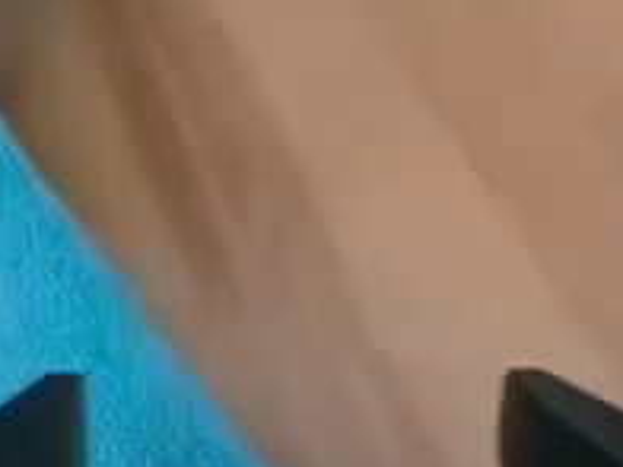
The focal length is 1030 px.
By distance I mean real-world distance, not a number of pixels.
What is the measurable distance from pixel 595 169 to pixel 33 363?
0.282 ft

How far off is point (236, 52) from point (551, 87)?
2.19 inches

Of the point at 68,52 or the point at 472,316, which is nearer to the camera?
the point at 472,316

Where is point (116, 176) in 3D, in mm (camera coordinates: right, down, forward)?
(-34, -10, 175)

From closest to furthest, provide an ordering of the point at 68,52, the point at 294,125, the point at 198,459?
the point at 198,459 < the point at 294,125 < the point at 68,52

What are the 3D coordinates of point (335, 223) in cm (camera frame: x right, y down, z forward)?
(0.3, -0.1, 15.4)

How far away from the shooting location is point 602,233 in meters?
0.14

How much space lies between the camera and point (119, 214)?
17.0cm

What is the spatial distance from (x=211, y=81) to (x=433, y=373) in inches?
2.75

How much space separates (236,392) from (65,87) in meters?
0.08

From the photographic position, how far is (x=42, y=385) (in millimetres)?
98

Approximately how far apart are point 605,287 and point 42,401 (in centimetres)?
7.6

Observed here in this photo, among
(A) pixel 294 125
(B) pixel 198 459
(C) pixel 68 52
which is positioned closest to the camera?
(B) pixel 198 459

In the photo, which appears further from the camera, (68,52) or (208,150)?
(68,52)

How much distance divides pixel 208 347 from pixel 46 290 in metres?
0.03

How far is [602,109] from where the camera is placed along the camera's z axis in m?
0.15

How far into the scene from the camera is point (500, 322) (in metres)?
0.14

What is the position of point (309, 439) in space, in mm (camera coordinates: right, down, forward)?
(-1, 28, 138)

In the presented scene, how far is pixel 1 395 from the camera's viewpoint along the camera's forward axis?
154 mm

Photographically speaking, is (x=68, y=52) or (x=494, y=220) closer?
(x=494, y=220)

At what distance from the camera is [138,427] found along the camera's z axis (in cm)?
14.0

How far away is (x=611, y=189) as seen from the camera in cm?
14.3

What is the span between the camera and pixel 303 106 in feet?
0.55
